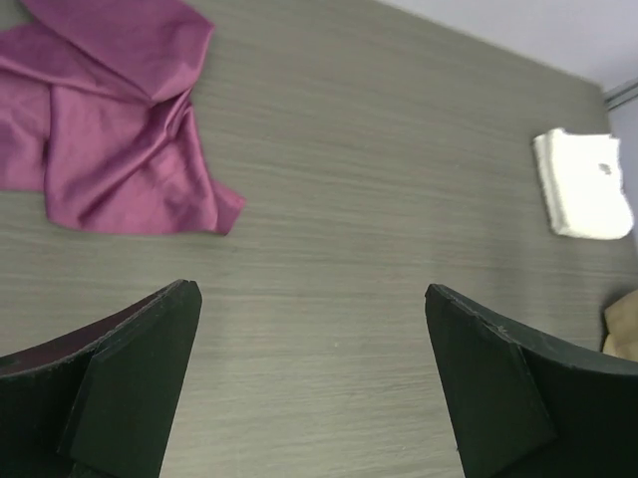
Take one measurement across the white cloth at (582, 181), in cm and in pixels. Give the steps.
Actual span ≈ 18.1 cm
Endpoints: (574, 135), (593, 239)
Span in the image = √((593 - 574)² + (239 - 135)²) = 106 px
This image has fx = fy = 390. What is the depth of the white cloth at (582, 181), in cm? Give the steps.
Depth = focal length × actual span / span in the image = 390 × 18.1 / 106 = 66.6 cm
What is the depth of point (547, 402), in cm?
7.2
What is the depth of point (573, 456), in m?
0.068
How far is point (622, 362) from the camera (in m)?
0.069
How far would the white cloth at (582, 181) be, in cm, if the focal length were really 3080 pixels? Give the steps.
Depth = focal length × actual span / span in the image = 3080 × 18.1 / 106 = 525.9 cm
